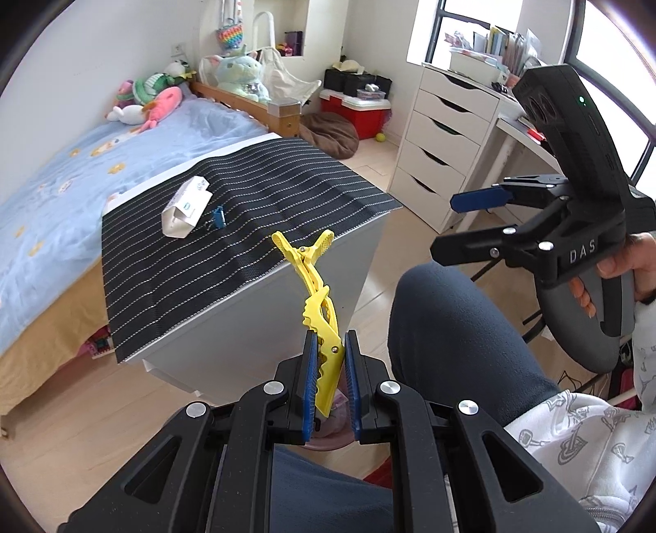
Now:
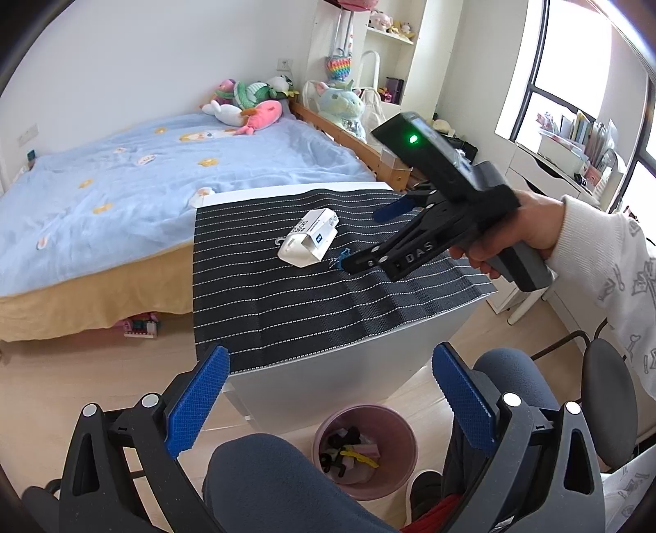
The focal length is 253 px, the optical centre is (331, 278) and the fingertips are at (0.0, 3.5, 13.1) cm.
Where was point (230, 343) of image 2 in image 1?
[133, 325]
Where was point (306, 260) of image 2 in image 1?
[186, 230]
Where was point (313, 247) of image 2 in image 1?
[184, 216]
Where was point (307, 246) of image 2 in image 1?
[180, 217]
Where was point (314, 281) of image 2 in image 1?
[196, 246]
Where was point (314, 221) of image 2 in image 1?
[182, 192]
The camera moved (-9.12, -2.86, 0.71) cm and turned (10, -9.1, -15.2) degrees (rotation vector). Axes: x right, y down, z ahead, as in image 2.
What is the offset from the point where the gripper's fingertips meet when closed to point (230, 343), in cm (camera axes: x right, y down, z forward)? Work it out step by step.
Match in image 1: (133, 325)
Lens distortion: too large to triangulate
Depth ≈ 22.9 cm
Right of the camera ≈ -9.9 cm
Down from the camera ≈ 6.5 cm
Offset = (right, down, depth) − fingertips = (-9.9, 6.5, 22.9) − (0.0, 3.5, 13.1) = (-9.9, 3.0, 9.8) cm
If I closed now, would that point be between the fingertips? no
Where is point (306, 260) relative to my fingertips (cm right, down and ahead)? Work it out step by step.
Match in image 1: (186, 230)
Lens distortion: too large to triangulate
Depth ≈ 29.9 cm
Right of the camera = (x − centre x) × depth / focal length = (306 − 331) × 29.9 / 253 = -3.0 cm
Down from the camera = (y − centre y) × depth / focal length = (260 − 278) × 29.9 / 253 = -2.1 cm
Offset = (right, down, depth) − fingertips = (-3.0, -2.1, 29.9) − (0.0, 3.5, 13.1) = (-3.0, -5.6, 16.8) cm
If I closed now, would that point be between the fingertips? no
